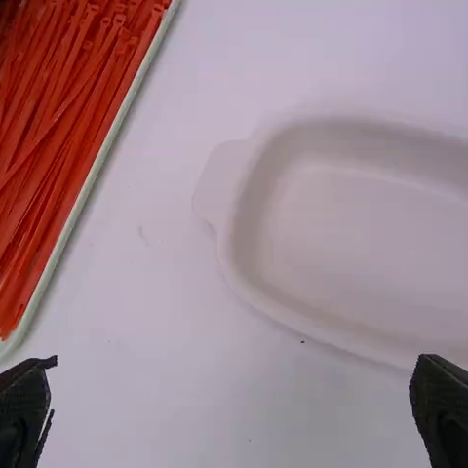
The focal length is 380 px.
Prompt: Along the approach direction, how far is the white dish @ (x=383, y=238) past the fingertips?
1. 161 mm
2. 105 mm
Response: 1

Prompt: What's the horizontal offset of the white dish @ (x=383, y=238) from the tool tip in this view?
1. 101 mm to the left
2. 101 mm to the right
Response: 2

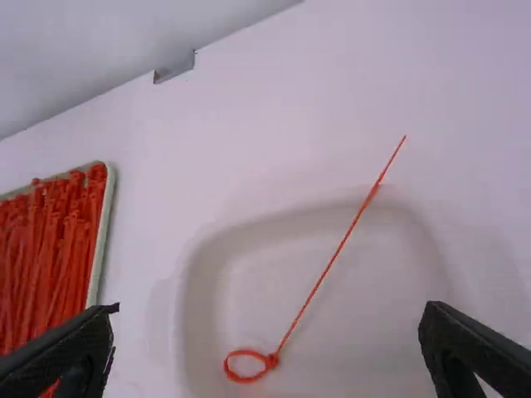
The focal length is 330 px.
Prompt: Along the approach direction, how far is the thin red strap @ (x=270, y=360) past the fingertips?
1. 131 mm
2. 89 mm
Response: 2

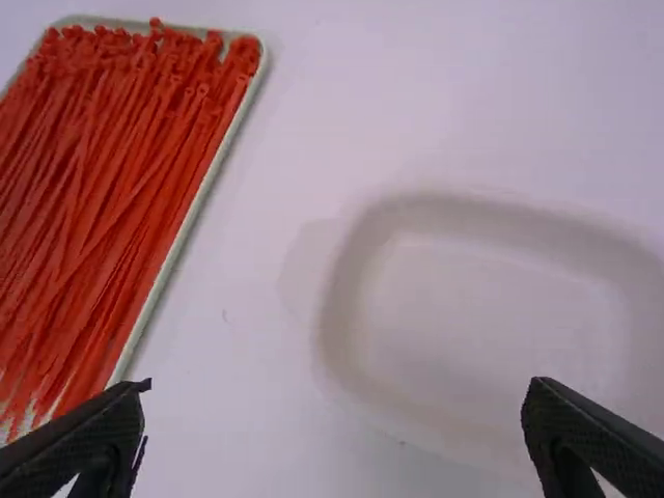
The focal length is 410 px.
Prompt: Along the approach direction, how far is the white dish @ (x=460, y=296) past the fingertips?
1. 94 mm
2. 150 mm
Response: 2

